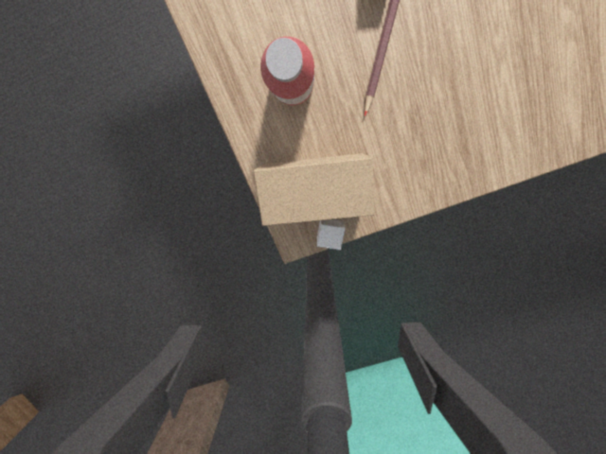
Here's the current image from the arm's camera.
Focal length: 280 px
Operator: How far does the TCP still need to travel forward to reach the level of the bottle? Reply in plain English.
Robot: 15.2 cm from the fingertips.
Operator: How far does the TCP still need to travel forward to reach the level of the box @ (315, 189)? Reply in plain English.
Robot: 19.1 cm from the fingertips.
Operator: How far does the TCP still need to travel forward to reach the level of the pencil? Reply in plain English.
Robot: 24.9 cm from the fingertips.
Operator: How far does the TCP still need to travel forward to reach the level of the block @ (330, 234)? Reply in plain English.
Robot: 22.5 cm from the fingertips.
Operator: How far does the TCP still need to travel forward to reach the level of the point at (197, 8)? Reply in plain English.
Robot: 26.8 cm from the fingertips.
